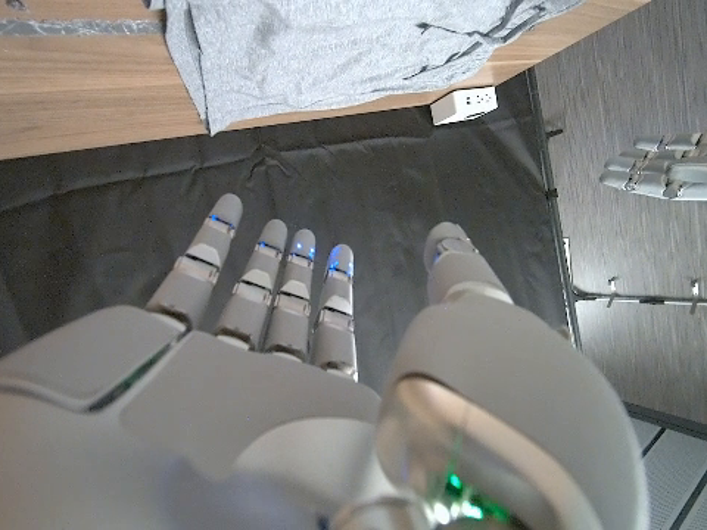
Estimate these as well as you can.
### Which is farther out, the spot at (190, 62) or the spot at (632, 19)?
spot at (632, 19)

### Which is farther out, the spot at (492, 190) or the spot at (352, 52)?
spot at (492, 190)

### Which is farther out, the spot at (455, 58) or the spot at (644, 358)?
spot at (644, 358)

